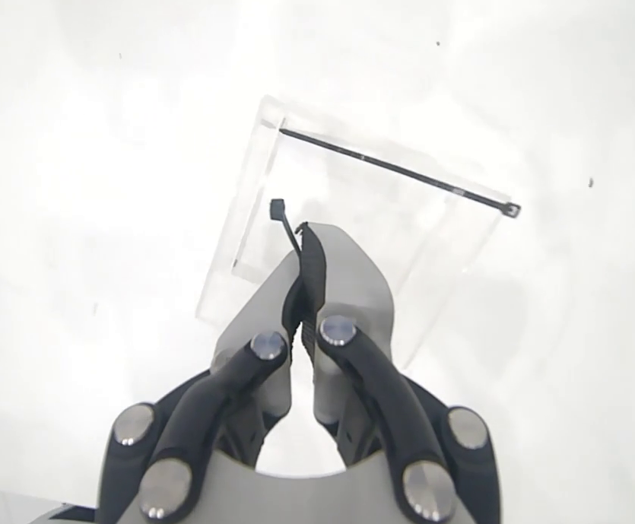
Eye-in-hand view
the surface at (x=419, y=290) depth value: 17.9 centimetres
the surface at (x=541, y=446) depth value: 21.2 centimetres
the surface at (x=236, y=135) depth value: 15.4 centimetres
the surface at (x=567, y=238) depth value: 16.6 centimetres
